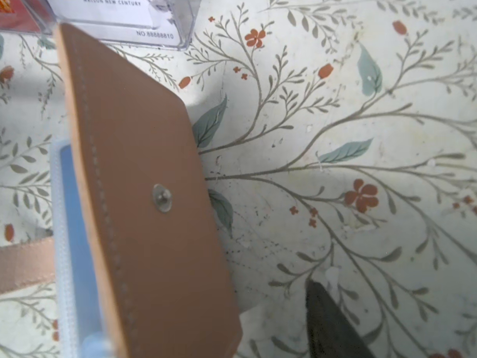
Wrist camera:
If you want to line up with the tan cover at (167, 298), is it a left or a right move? left
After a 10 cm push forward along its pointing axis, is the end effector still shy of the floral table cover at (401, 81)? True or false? false
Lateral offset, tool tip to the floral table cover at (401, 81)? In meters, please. 0.088 m right
